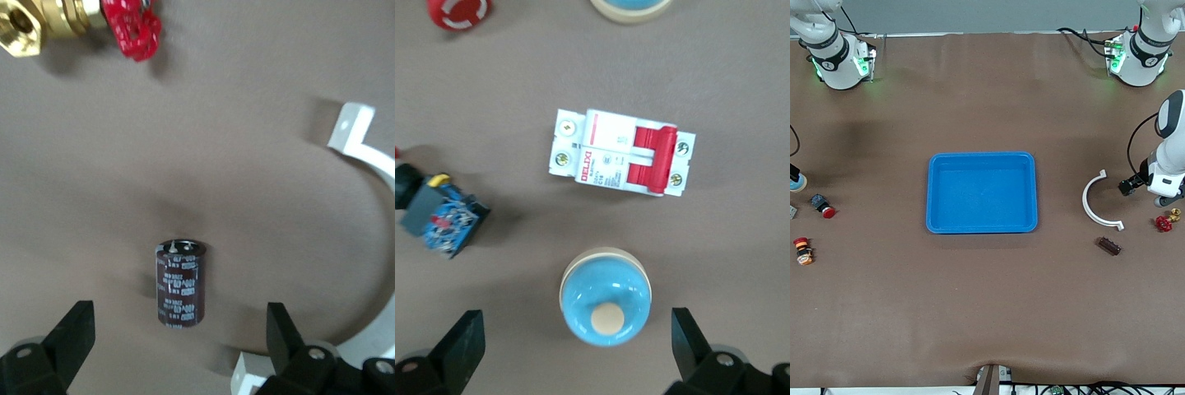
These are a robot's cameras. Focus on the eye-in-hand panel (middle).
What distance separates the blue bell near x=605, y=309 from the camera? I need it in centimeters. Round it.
19 centimetres

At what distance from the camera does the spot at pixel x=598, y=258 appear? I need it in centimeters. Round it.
21 centimetres

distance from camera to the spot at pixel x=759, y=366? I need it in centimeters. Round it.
24 centimetres

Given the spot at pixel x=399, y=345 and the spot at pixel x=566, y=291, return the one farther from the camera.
the spot at pixel x=399, y=345

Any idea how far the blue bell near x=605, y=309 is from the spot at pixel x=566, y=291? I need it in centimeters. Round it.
3 centimetres

